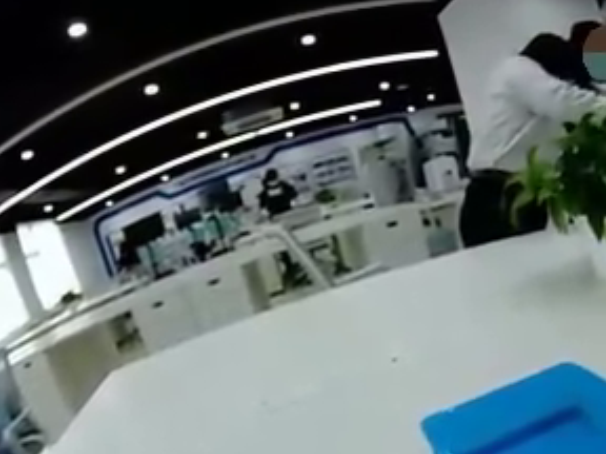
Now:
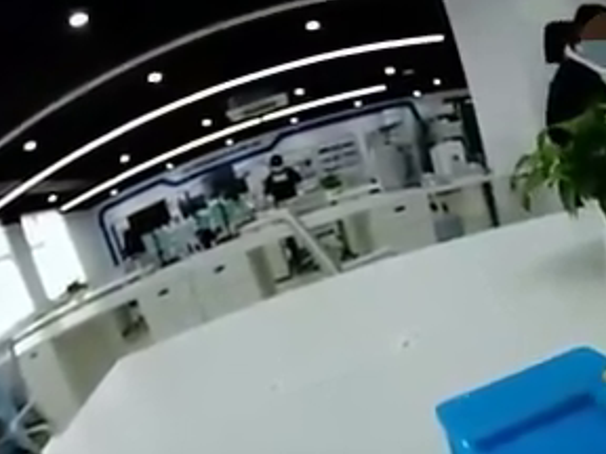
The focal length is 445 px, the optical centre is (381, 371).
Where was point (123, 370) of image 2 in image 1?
[117, 381]
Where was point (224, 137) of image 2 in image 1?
[219, 150]
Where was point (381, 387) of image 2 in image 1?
[371, 402]
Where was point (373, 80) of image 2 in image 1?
[368, 95]
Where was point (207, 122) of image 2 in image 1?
[202, 135]
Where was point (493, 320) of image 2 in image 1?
[482, 336]
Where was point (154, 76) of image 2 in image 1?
[151, 88]
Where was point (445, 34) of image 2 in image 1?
[439, 50]
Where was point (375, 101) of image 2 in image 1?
[370, 116]
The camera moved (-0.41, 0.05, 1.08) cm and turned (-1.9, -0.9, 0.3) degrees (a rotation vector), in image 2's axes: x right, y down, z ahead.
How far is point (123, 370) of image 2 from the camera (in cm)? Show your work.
In image 1: (117, 381)
Lens distortion: too large to triangulate
Estimated depth ≈ 94.5 cm
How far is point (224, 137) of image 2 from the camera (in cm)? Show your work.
In image 1: (219, 150)
Lens distortion: too large to triangulate
Estimated depth ≈ 440.6 cm
